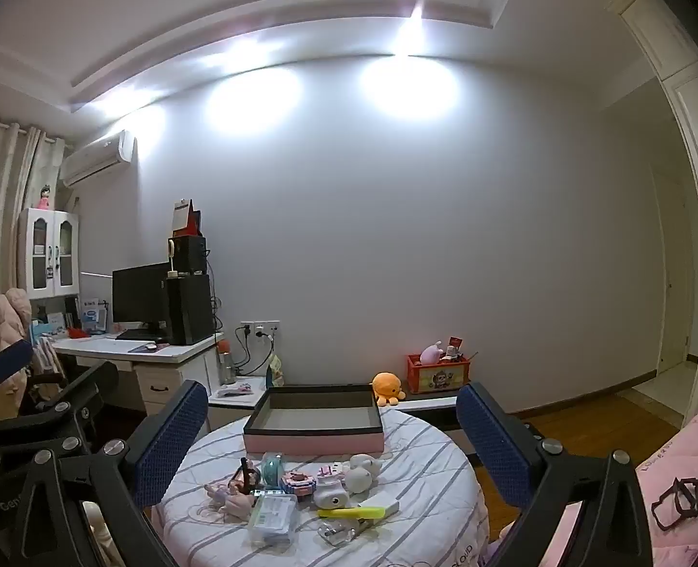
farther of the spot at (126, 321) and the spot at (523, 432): the spot at (126, 321)
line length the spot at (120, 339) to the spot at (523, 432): 6.7 ft
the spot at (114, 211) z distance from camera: 5.5 ft
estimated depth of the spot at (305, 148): 5.4 ft
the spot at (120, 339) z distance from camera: 4.8 ft
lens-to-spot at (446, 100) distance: 5.3 ft
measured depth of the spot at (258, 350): 5.4 ft
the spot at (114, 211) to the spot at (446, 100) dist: 8.1 ft
